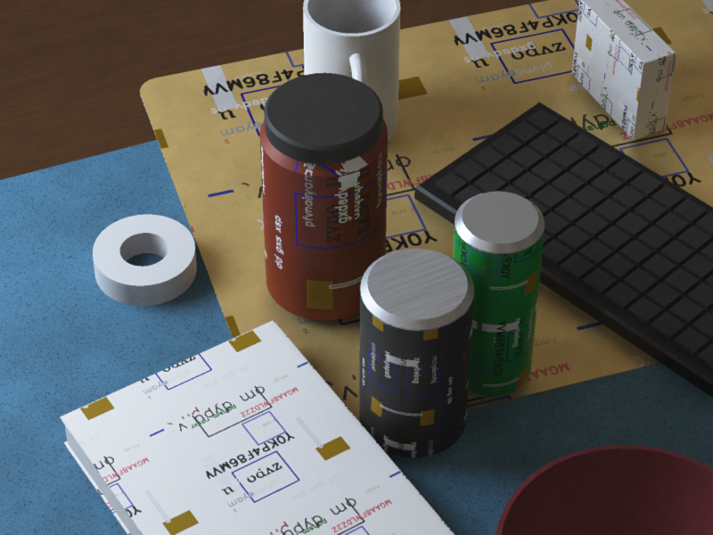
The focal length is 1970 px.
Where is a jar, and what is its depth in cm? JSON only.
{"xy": [323, 193], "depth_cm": 120.0}
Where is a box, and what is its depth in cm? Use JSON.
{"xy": [624, 65], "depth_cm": 139.0}
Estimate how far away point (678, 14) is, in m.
1.520
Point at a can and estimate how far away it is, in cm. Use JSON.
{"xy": [501, 286], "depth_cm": 116.5}
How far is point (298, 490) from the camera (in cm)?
115.5
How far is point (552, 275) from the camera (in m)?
1.299
